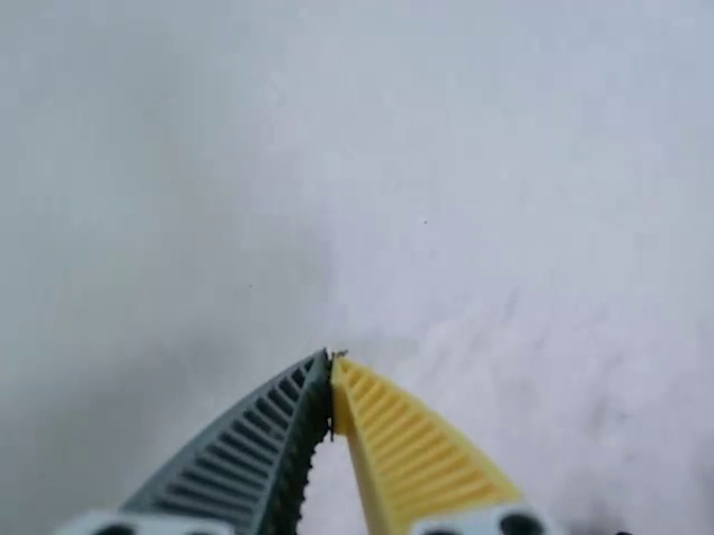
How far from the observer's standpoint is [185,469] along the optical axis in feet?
0.286

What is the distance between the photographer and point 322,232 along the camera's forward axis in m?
0.190

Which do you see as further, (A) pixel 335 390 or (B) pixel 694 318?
(B) pixel 694 318

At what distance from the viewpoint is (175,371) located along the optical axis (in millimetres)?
169

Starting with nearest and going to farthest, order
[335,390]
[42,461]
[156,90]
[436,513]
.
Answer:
[436,513] → [335,390] → [42,461] → [156,90]

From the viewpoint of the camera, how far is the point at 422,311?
0.599 ft

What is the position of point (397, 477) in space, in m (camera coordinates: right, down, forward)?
(0.007, 0.037, 0.090)

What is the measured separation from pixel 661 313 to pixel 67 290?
0.215 meters

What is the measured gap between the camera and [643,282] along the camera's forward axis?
0.193 meters

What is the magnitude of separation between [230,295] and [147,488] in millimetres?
100

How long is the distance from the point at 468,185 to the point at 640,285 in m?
0.076

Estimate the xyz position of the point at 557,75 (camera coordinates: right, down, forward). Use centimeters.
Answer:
(8.8, -8.6, 22.4)

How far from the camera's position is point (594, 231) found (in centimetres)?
19.9

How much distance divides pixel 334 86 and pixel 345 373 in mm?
136

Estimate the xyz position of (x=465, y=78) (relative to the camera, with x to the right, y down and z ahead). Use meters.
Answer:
(0.046, -0.083, 0.219)

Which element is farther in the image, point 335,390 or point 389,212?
point 389,212

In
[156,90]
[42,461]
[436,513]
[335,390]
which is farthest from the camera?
[156,90]

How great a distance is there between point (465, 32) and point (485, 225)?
95 mm

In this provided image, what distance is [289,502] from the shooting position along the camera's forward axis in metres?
0.090

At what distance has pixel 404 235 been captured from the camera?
192mm

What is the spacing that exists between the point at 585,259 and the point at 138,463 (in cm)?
17.3

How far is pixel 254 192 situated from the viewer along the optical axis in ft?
0.633

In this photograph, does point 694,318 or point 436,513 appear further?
point 694,318
